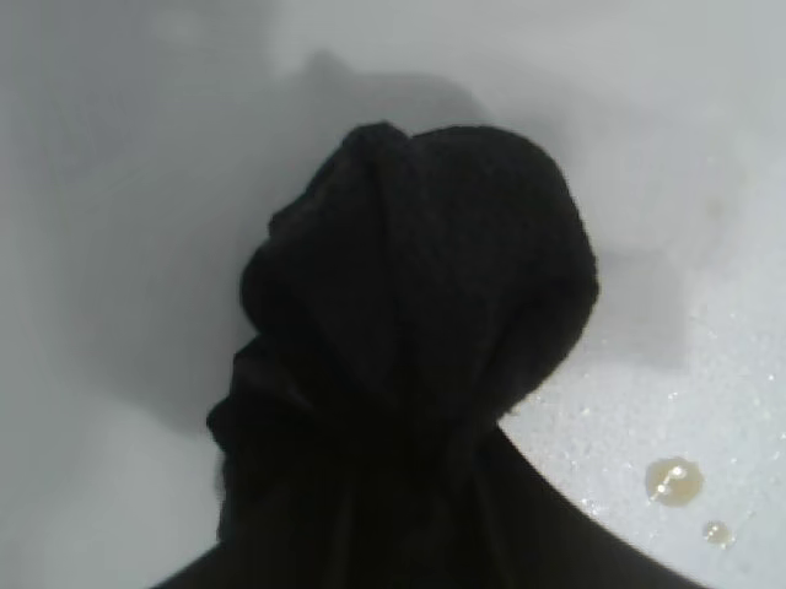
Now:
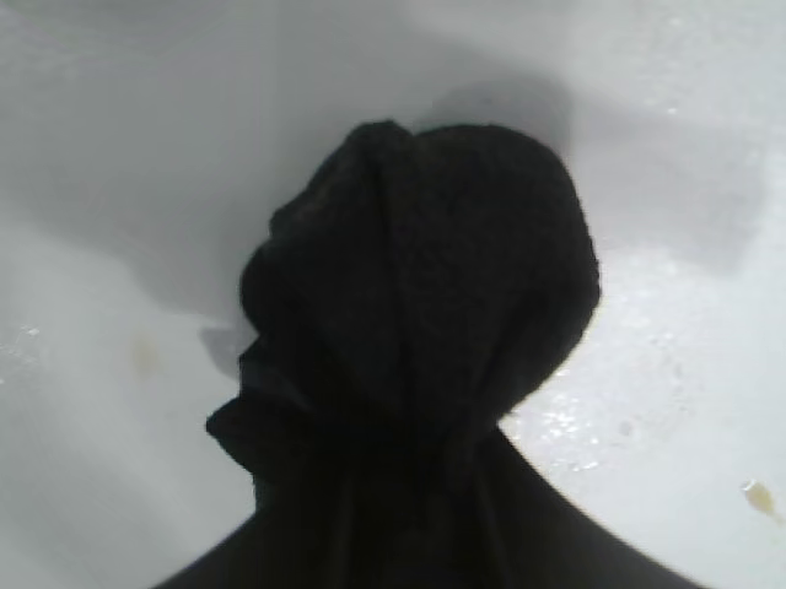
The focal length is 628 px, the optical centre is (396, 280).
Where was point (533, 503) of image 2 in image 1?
on the gripper
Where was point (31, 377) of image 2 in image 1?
out of view
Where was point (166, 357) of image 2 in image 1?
out of view
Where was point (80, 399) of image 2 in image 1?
out of view
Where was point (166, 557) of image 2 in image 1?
out of view
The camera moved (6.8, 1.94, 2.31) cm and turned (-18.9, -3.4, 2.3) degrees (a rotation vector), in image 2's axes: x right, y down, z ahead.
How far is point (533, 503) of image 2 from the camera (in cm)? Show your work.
In image 1: it moves with the camera, so can't triangulate
Depth ≈ 7.6 cm
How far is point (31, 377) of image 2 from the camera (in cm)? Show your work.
In image 1: out of view, so can't triangulate
Depth ≈ 15.8 cm
